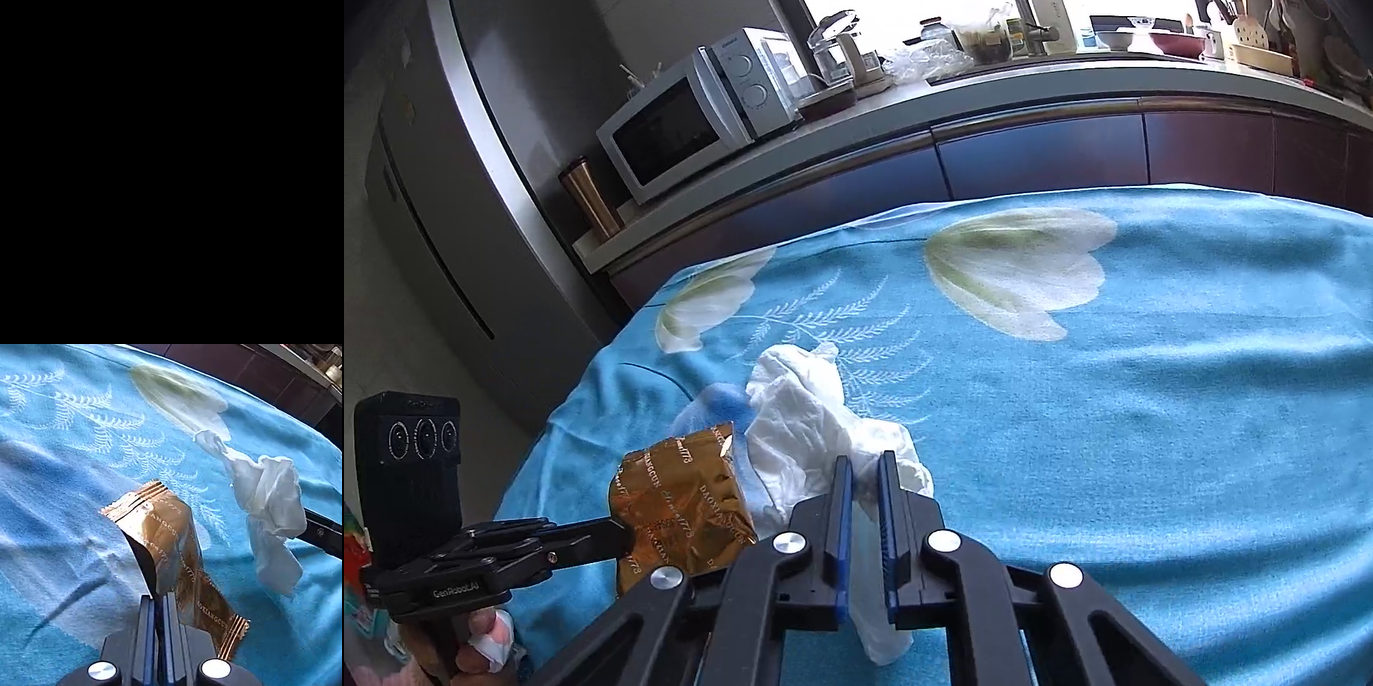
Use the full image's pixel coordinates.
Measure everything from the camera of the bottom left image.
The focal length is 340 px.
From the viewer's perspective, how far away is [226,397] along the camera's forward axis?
1.326 ft

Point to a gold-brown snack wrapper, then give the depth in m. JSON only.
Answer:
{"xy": [170, 543], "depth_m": 0.140}

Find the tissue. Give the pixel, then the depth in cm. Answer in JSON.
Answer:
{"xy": [271, 504], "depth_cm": 18.7}

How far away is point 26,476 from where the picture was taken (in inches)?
6.69

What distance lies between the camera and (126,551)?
17.6 cm

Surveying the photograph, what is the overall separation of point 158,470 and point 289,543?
0.434 ft

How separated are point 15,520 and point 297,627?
0.194 metres

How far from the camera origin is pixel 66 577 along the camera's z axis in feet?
0.480

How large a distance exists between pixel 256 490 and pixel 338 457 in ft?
1.637

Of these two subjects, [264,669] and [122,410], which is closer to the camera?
[264,669]

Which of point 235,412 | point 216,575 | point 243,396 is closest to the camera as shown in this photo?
point 216,575

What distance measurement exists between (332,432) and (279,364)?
55.8cm

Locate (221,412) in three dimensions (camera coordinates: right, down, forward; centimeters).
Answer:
(6.0, -12.1, 38.1)

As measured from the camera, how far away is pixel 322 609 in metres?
0.246

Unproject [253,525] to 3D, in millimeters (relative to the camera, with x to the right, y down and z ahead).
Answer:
(52, 6, 204)

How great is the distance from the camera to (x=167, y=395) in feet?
1.085

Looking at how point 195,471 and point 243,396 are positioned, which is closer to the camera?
point 195,471

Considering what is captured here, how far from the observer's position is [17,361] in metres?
0.237

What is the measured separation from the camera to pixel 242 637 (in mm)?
183
